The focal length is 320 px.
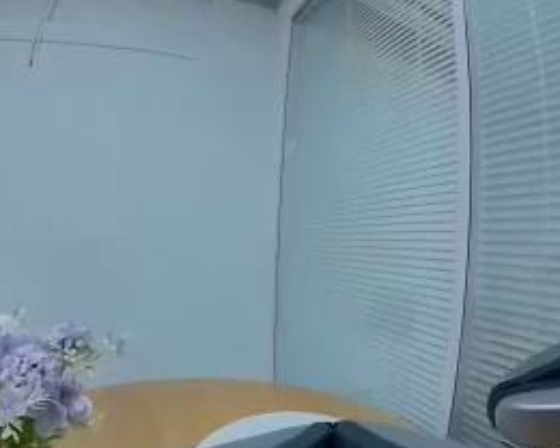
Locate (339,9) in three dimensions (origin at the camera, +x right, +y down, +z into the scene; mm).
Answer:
(214, -867, 1192)

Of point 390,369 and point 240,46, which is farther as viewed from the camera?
point 240,46

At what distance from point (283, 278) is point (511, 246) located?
113.1 centimetres

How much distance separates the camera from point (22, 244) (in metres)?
1.288

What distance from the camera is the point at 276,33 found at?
5.620 ft

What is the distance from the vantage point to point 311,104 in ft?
4.471

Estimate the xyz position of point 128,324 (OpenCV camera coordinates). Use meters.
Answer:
(-0.712, 0.447, 1.415)

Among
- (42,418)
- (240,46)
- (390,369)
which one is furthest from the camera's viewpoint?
(240,46)

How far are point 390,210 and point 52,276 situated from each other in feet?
4.676

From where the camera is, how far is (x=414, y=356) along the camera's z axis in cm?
72.1

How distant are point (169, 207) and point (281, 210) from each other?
52.7 centimetres

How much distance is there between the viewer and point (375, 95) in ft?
3.124

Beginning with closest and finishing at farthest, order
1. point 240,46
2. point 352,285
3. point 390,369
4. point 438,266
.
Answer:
point 438,266 → point 390,369 → point 352,285 → point 240,46

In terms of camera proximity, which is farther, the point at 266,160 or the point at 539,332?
the point at 266,160

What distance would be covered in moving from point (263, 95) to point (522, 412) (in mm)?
1750

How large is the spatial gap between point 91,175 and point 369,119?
120.8 cm

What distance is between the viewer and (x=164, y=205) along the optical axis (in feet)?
4.919

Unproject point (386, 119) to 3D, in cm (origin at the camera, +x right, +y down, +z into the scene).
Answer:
(30.1, -30.9, 89.8)

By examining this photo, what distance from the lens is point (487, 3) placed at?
575 millimetres

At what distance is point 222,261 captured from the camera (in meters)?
1.557

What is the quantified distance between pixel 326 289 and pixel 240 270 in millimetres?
553

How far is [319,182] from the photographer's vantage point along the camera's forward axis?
1252 millimetres

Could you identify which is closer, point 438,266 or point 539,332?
point 539,332
